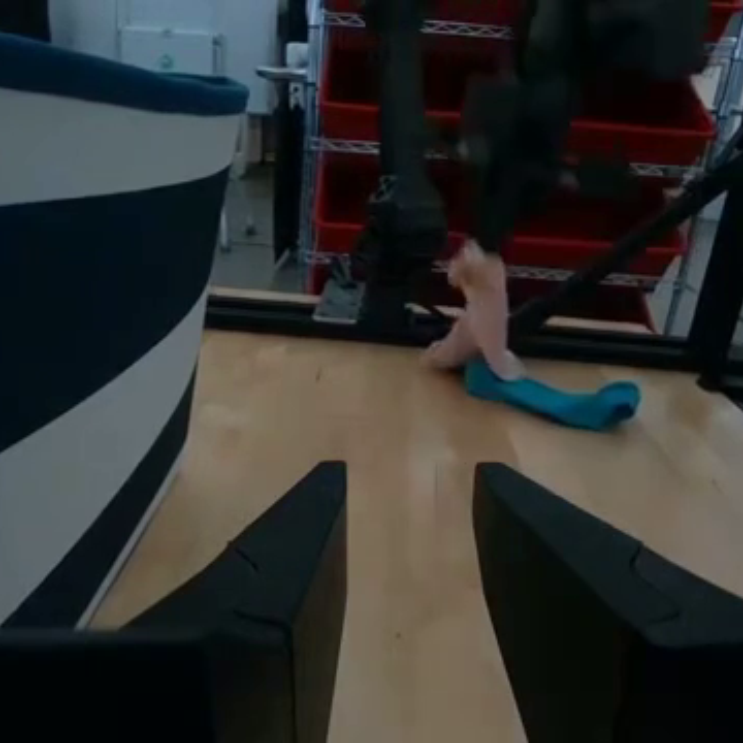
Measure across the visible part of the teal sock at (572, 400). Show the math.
Physical span ≈ 15.3 cm
Endpoints: (465, 385), (637, 409)
Span in the image = √((637 − 465)² + (409 − 385)²) = 174 px
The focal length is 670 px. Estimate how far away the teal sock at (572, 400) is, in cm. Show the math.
Distance from the camera = focal length × physical span ÷ span in the image = 670 × 15.3 ÷ 174 = 58.9 cm
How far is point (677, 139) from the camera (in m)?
2.085
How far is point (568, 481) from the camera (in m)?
0.497
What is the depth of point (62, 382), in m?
0.195
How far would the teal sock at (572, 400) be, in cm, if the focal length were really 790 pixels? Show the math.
Distance from the camera = focal length × physical span ÷ span in the image = 790 × 15.3 ÷ 174 = 69.5 cm
